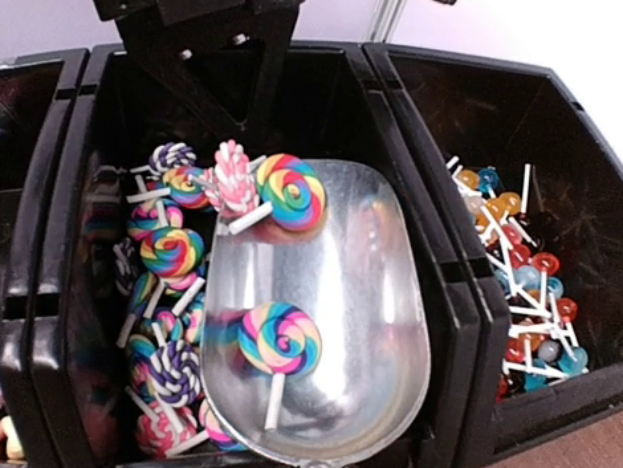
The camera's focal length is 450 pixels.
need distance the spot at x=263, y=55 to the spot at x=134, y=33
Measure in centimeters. 5.1
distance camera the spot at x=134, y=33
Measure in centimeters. 13.5
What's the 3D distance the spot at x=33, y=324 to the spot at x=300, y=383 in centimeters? 7.2
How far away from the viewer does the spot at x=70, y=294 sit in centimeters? 10.9
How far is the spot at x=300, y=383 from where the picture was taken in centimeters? 11.3
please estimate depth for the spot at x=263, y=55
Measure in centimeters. 16.4
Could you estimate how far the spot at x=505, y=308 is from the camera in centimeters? 12.4
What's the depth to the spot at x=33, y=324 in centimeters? 9.8
